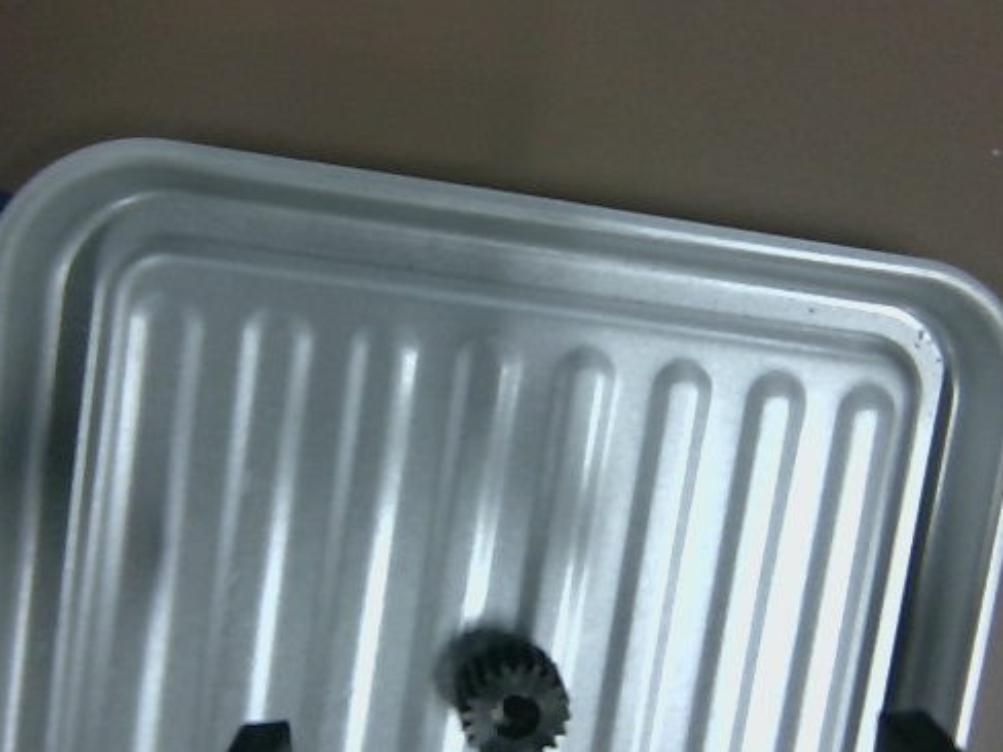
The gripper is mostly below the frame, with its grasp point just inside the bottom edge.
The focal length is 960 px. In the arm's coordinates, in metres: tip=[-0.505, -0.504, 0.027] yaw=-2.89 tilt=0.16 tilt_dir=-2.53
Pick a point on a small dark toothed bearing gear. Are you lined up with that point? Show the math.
Small dark toothed bearing gear: pixel (508, 695)
Spot straight below the gripper: (549, 685)
Offset right in the picture ≈ -0.008 m
Offset up in the picture ≈ -0.002 m
Picture right, in the arm's axes = (cos(yaw), sin(yaw)) = (cos(-2.89), sin(-2.89)) = (-0.969, -0.249)
Picture up, in the arm's axes = (-sin(yaw), cos(yaw)) = (0.249, -0.969)
Move = offset right × picture right + offset up × picture up = -0.008 × (-0.969, -0.249) + (-0.002) × (0.249, -0.969) = (0.007, 0.004) m
Target = tip + move = (-0.505, -0.504) + (0.007, 0.004) = (-0.498, -0.500) m
Distance to move = √(0.007² + 0.004²) = 0.008 m
Lined up (within 0.02 m)? 0.008 < 0.02, so yes
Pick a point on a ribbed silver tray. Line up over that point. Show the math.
Ribbed silver tray: pixel (525, 233)
Spot straight below the gripper: (549, 685)
Offset right in the picture ≈ -0.002 m
Offset up in the picture ≈ 0.087 m
Picture right, in the arm's axes = (cos(yaw), sin(yaw)) = (cos(-2.89), sin(-2.89)) = (-0.969, -0.249)
Picture up, in the arm's axes = (-sin(yaw), cos(yaw)) = (0.249, -0.969)
Move = offset right × picture right + offset up × picture up = -0.002 × (-0.969, -0.249) + 0.087 × (0.249, -0.969) = (0.024, -0.084) m
Target = tip + move = (-0.505, -0.504) + (0.024, -0.084) = (-0.481, -0.588) m
Distance to move = √(0.024² + (-0.084)²) = 0.087 m
Lined up to begin with (within 0.02 m)? 0.087 ≥ 0.02, so no
